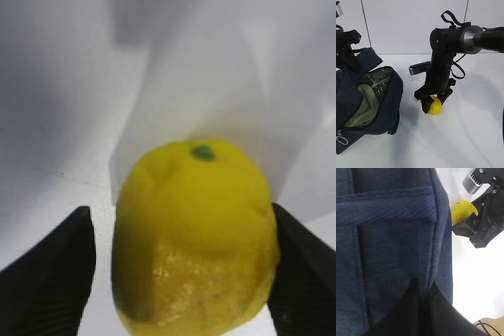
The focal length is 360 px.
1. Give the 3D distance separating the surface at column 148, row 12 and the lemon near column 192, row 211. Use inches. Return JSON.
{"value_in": 2.2}
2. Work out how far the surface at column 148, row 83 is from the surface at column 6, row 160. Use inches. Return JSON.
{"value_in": 2.4}
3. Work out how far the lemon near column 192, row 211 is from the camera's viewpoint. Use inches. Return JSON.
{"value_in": 3.7}
